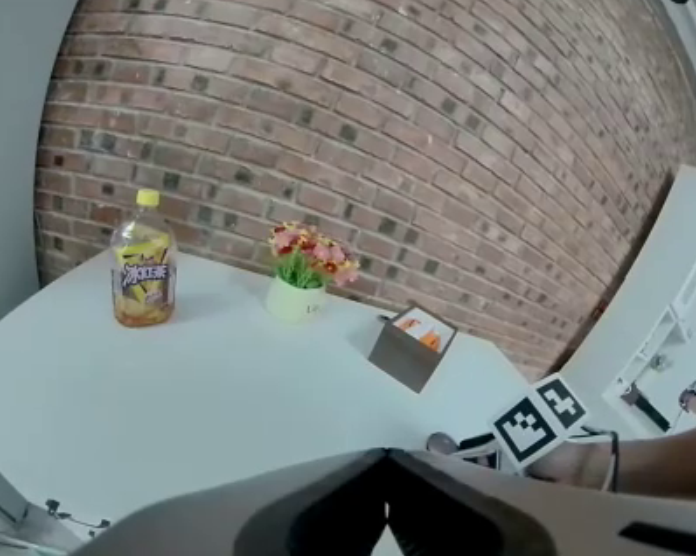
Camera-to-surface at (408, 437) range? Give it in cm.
About 35.7 centimeters
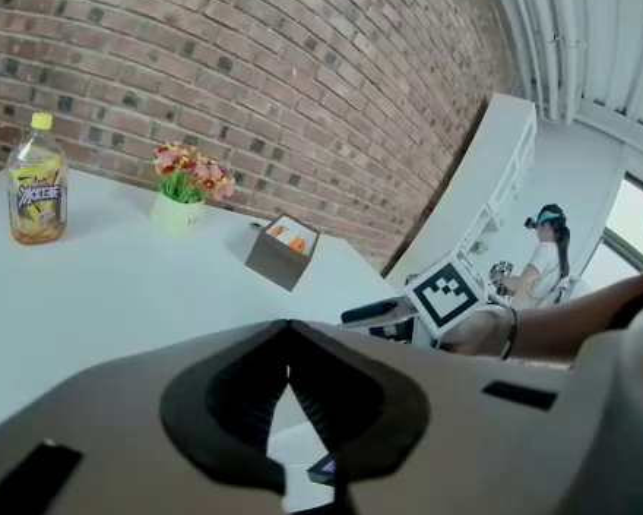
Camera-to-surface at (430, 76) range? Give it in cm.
About 75.7 centimeters
